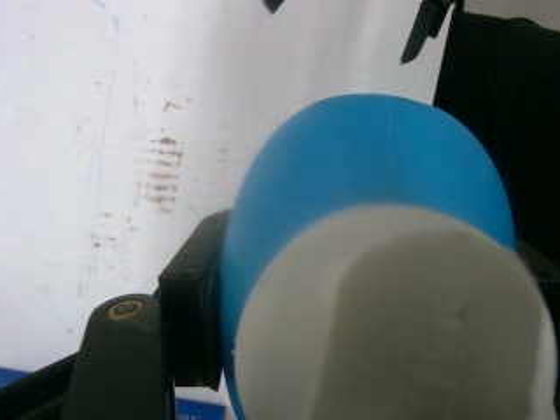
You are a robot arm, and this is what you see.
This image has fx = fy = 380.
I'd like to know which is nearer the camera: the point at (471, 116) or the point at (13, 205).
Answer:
point at (13, 205)
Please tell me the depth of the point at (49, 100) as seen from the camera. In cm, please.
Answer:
38.2
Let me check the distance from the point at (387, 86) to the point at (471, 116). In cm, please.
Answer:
18.1
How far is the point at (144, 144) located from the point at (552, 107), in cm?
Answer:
44.5
